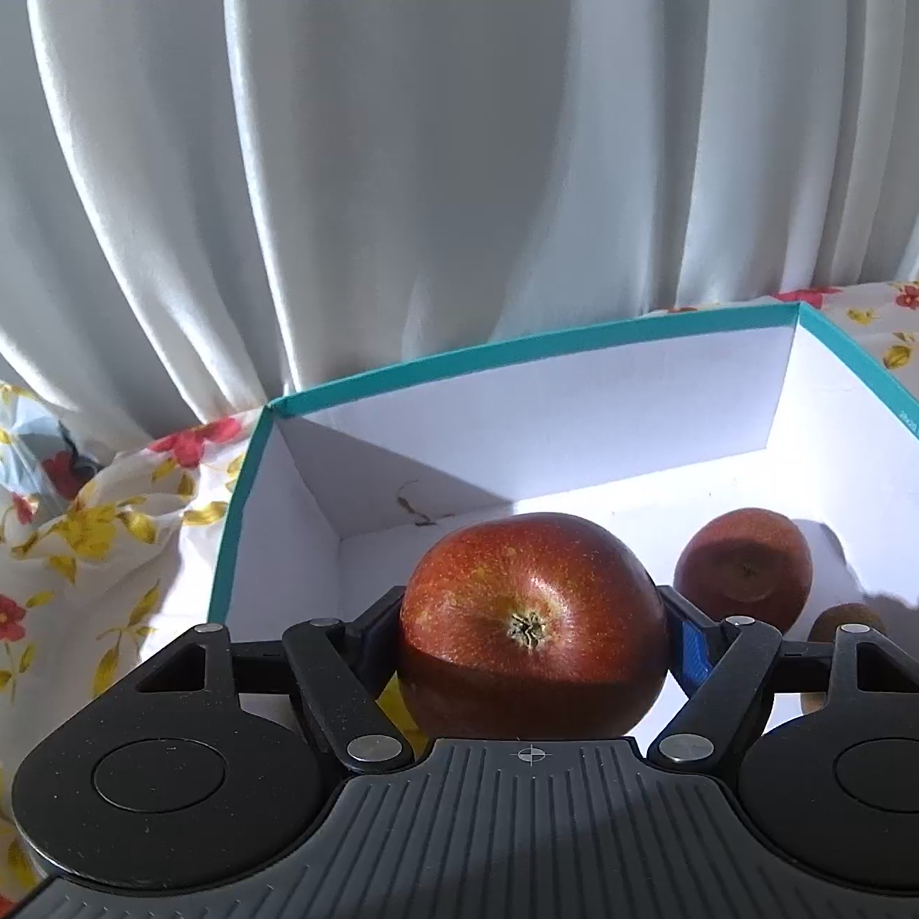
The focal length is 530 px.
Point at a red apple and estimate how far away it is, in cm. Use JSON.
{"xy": [529, 623], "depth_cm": 10.1}
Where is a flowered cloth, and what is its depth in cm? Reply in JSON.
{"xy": [86, 566], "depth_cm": 27.3}
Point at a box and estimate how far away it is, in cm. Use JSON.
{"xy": [647, 429], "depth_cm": 29.3}
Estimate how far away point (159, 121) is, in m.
0.220
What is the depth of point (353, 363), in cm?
40.4
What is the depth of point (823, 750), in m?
0.055
